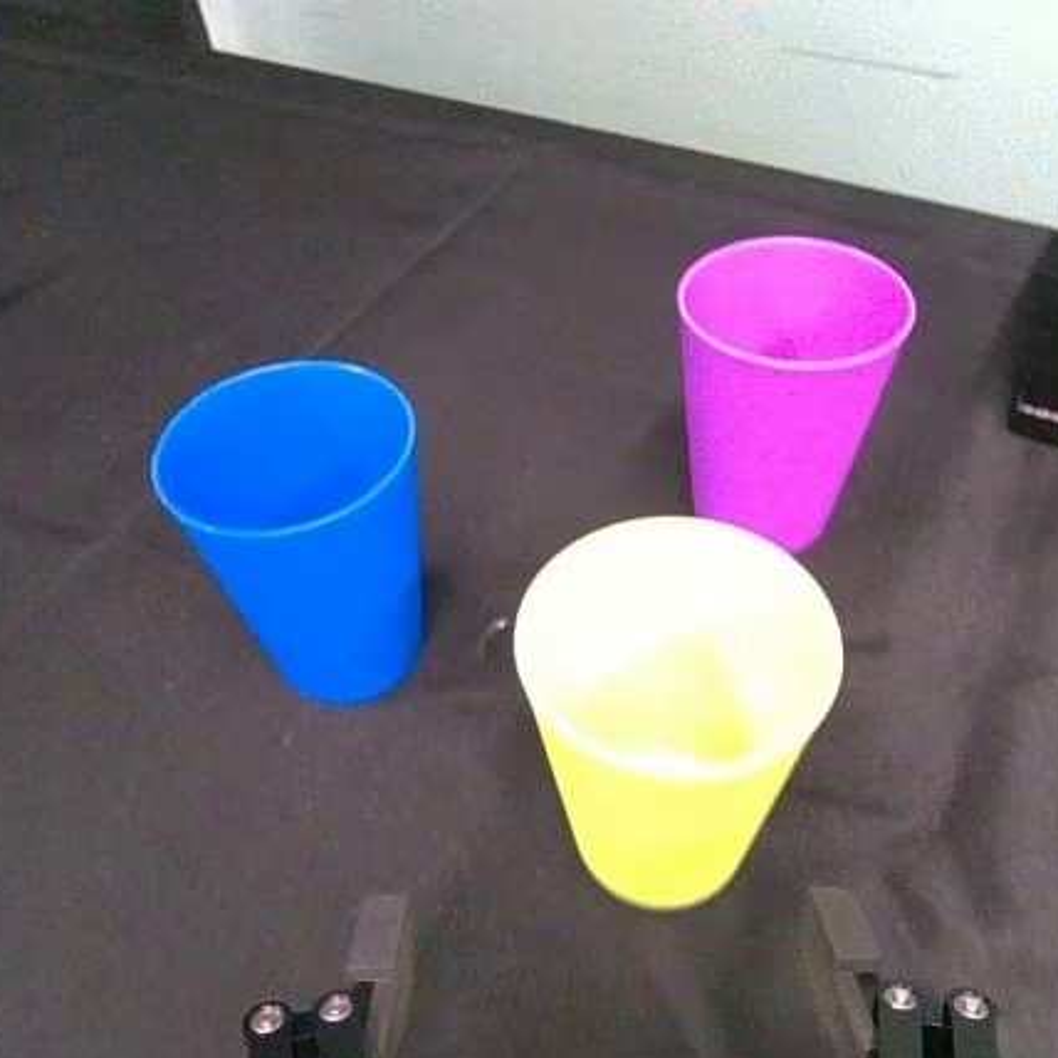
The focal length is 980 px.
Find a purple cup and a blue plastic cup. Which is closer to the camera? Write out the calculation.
Purple cup: at (792, 322), depth ≈ 30.0 cm
Blue plastic cup: at (285, 468), depth ≈ 27.0 cm
Depths: 27.0 < 30.0
Closer to the camera: blue plastic cup
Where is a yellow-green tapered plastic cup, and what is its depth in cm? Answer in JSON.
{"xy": [676, 641], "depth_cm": 22.9}
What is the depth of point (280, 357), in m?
0.395
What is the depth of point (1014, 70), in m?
0.616
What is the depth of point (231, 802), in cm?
26.5
